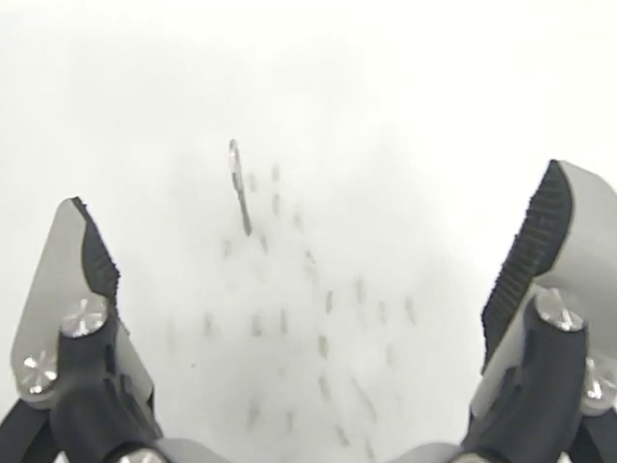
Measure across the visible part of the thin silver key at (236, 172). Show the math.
Physical size ≈ 3.8 cm
Edge pixels: (231, 139), (247, 234)
Size in the image = sqrt((247 - 231)^2 + (234 - 139)^2) = 96 px
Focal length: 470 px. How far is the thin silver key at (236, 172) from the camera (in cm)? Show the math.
Distance = focal length * physical size / size in the image = 470 * 3.8 / 96 = 18.6 cm
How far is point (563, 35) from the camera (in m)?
0.21
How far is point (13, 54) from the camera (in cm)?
19.9
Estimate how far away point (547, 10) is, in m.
0.21
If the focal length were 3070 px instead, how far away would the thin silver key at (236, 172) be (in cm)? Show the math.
Distance = focal length * physical size / size in the image = 3070 * 3.8 / 96 = 121.5 cm
